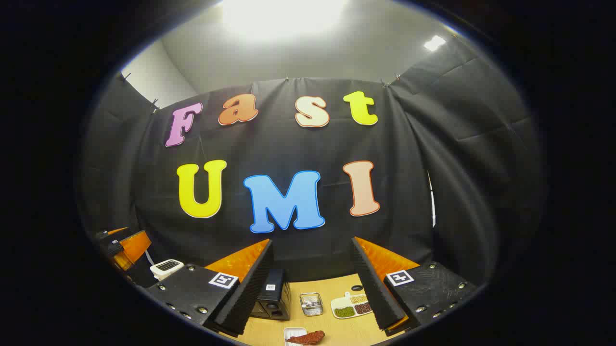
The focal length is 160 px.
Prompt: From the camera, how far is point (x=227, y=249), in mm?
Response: 567

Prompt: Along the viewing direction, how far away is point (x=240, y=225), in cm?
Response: 59.8

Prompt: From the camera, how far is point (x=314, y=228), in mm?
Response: 627

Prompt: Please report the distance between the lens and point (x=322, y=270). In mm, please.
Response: 596

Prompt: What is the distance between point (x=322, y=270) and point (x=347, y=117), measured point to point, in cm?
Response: 87.7

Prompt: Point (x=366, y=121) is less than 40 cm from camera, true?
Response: no

